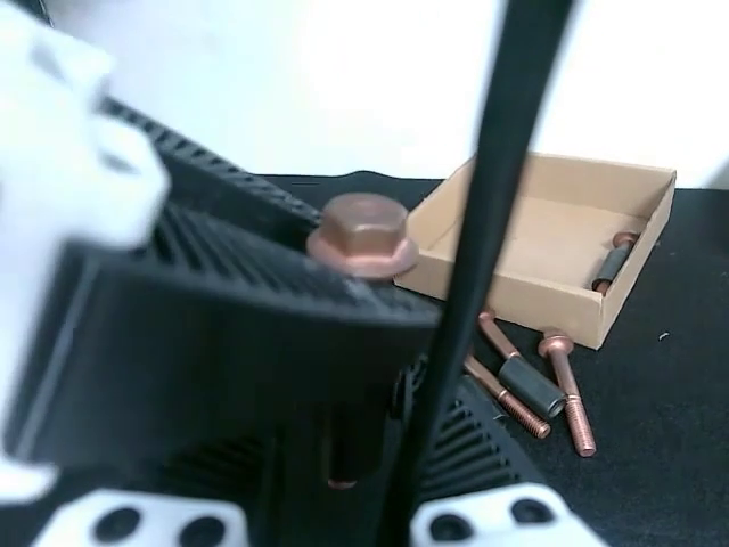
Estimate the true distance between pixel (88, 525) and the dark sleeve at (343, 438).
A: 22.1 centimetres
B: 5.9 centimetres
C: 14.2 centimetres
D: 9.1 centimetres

B

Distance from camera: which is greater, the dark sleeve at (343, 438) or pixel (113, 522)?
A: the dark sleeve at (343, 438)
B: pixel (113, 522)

A

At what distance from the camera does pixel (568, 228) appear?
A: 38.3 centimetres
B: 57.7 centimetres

A

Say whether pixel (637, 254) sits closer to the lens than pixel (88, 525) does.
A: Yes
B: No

B

